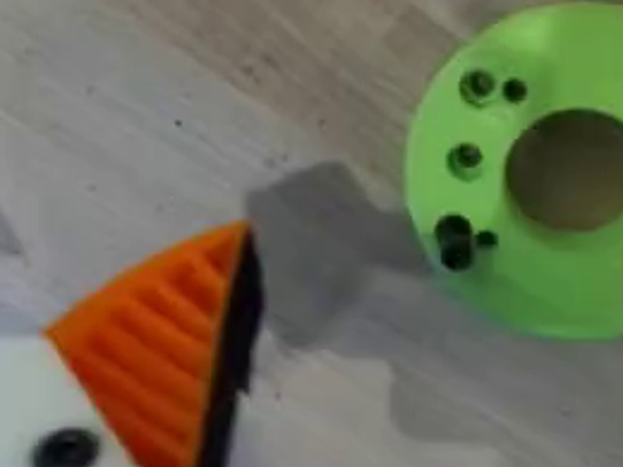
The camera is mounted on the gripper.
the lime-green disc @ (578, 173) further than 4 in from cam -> Yes.
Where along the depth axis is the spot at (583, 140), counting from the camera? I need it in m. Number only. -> 0.229
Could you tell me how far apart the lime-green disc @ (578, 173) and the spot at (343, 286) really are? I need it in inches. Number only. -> 3.0
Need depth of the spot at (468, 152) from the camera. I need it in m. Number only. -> 0.227
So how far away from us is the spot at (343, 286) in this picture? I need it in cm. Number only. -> 26.0
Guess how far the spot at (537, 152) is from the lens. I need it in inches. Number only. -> 9.2
